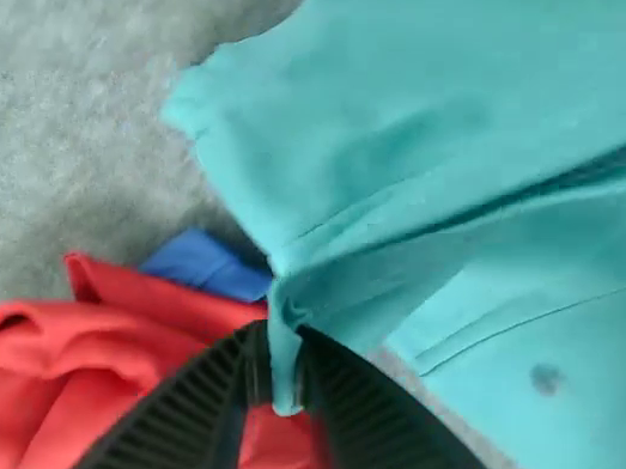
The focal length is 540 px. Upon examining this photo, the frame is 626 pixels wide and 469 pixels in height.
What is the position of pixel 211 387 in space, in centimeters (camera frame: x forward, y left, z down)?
(10.6, 2.0, 3.0)

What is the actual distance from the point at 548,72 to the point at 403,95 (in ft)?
0.165

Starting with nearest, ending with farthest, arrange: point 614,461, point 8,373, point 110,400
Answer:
point 110,400
point 8,373
point 614,461

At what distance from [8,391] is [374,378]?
16.0 cm

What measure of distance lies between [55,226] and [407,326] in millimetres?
171

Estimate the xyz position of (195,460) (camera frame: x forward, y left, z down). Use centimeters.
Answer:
(8.7, 1.9, 3.6)

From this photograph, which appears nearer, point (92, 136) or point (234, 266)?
point (234, 266)

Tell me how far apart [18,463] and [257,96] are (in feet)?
0.518

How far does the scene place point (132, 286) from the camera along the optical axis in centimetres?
21.7

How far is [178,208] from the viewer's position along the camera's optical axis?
0.805 feet

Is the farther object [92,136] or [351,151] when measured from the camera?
[92,136]

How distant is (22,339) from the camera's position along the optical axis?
199 mm

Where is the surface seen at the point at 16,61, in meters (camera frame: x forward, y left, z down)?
(0.245, 0.134, -0.078)

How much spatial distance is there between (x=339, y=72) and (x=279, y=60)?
0.023m

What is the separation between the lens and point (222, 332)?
213mm

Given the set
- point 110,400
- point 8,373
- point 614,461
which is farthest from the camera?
point 614,461

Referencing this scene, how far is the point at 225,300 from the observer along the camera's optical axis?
0.216 metres

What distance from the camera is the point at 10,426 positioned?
0.642 ft

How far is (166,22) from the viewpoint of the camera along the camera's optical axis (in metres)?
0.230

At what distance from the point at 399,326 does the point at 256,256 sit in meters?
0.069

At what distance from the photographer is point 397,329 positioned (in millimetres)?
227

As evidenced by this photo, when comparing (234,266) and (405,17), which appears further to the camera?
(234,266)

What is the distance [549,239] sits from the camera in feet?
0.664
